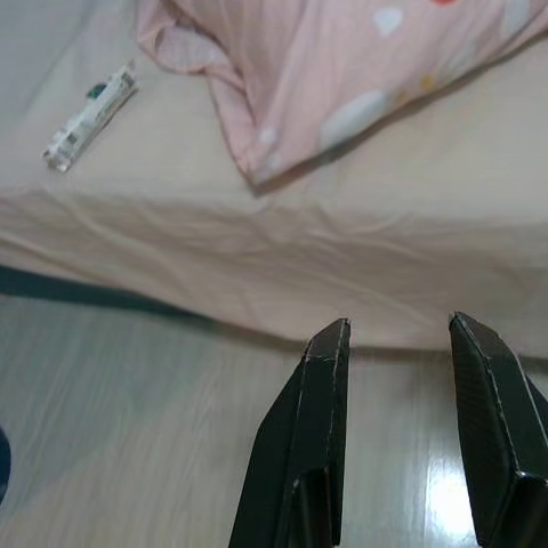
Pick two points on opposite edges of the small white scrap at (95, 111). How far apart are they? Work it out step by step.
Real size ~ 13.9 cm
Edges: (48, 166), (134, 68)
Size in pixels = sqrt((134 - 48)**2 + (166 - 68)**2) = 130 px
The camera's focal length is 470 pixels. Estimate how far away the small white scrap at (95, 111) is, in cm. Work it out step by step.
Distance = focal length * real size / size in pixels = 470 * 13.9 / 130 = 50.3 cm
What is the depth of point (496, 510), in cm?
7.2
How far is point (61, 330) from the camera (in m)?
0.821
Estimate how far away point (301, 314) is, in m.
0.530
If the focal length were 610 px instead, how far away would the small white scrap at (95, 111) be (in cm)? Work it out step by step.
Distance = focal length * real size / size in pixels = 610 * 13.9 / 130 = 65.2 cm
